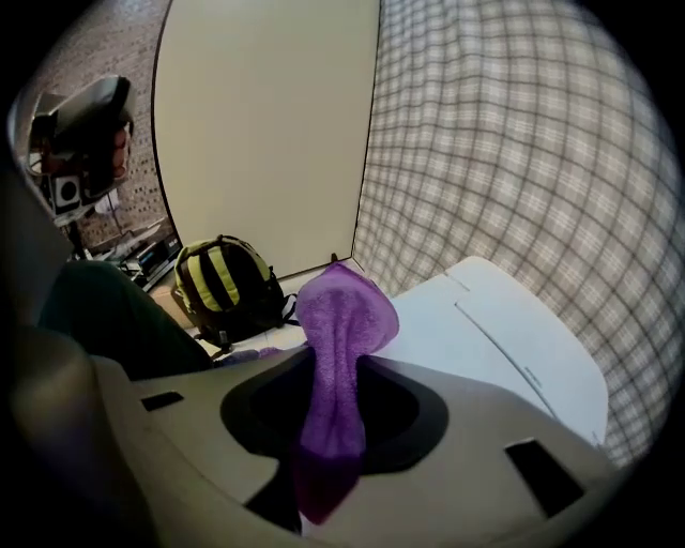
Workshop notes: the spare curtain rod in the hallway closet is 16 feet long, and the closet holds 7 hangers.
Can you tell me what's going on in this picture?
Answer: A gripper holds up a piece of purple cloth in a room with a plaid fabric, a white panel and a bag in the background.
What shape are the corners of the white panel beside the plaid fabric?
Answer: Rounded
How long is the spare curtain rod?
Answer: 16 feet
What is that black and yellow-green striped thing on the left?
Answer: It's a backpack.
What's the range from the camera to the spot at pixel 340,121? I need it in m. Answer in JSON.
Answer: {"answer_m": 0.562}
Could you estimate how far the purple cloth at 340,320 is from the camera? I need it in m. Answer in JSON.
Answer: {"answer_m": 0.107}
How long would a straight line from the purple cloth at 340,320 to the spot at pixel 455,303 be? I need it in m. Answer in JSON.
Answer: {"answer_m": 0.168}
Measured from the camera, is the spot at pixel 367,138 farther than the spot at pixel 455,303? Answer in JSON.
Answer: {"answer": true}
